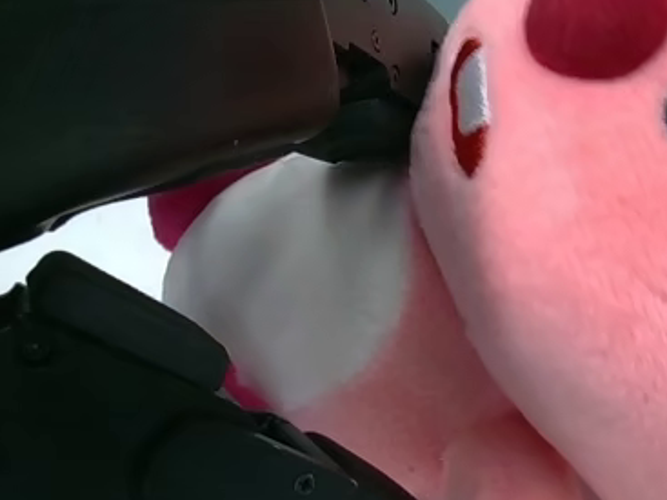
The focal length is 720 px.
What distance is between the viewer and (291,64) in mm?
84

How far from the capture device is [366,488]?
10.2 centimetres

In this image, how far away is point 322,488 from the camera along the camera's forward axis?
0.324ft

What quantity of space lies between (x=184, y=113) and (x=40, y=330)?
0.101ft

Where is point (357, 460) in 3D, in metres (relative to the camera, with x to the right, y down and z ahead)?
(0.004, 0.032, 0.108)

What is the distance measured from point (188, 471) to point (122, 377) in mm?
15

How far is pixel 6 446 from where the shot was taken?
8.1cm

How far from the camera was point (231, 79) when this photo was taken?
0.252ft

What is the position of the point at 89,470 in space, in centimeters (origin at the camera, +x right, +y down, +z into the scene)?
(-2.9, 2.7, 8.5)

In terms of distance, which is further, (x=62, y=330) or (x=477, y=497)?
(x=477, y=497)

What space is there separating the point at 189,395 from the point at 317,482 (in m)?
0.022

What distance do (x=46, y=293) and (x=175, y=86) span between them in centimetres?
3.1

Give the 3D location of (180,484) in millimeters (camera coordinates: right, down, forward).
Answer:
(-20, 30, 91)

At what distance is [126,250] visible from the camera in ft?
1.282

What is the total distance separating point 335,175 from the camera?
13.0 centimetres

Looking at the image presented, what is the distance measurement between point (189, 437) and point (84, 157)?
4.0cm

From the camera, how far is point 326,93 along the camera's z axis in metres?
0.090

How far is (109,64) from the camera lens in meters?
0.066
